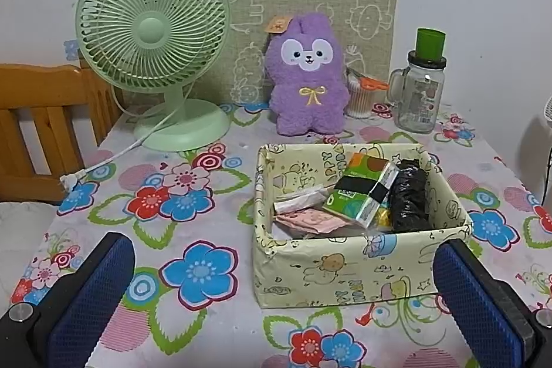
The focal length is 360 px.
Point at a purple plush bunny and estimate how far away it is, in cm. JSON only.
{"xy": [307, 74], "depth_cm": 60.5}
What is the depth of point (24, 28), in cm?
61.6
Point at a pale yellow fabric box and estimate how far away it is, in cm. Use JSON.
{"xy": [336, 264], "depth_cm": 28.2}
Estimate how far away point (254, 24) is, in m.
0.672
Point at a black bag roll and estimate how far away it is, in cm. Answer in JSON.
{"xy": [409, 195], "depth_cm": 35.6}
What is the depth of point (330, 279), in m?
0.294
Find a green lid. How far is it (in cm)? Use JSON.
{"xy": [430, 45], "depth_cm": 57.6}
